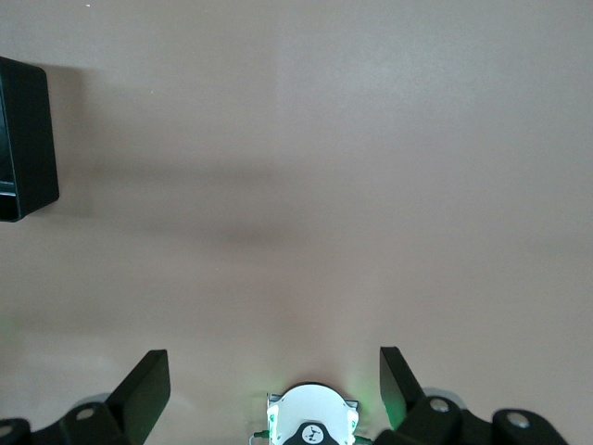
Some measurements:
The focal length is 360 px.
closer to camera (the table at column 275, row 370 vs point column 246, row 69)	point column 246, row 69
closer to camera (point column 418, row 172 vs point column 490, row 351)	point column 418, row 172
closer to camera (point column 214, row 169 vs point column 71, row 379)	point column 214, row 169
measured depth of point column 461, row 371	69.7 cm
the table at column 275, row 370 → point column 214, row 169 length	41.9 cm
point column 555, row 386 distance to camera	69.5 cm
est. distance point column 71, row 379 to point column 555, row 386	99.6 cm
